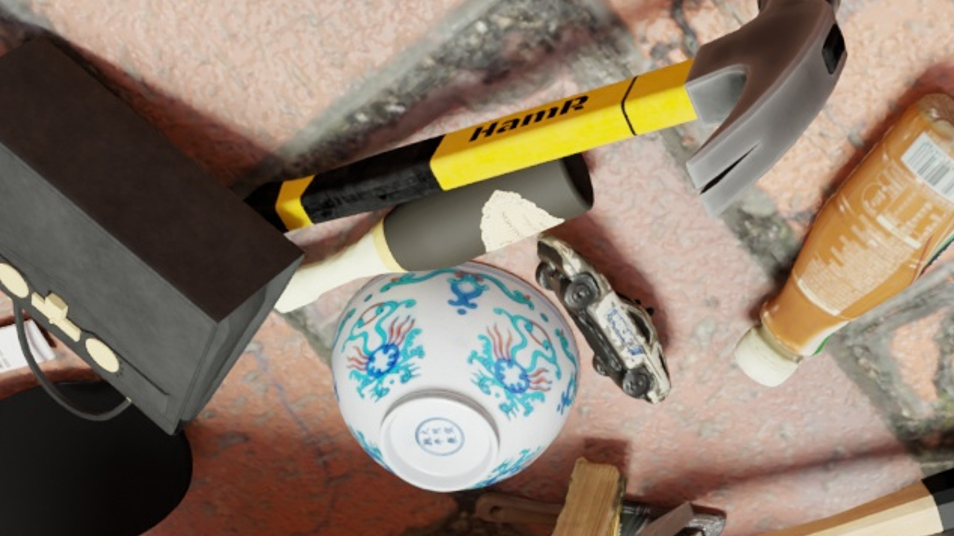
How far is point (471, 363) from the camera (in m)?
0.731
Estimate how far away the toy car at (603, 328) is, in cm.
73.7
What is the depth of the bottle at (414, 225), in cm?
72.1
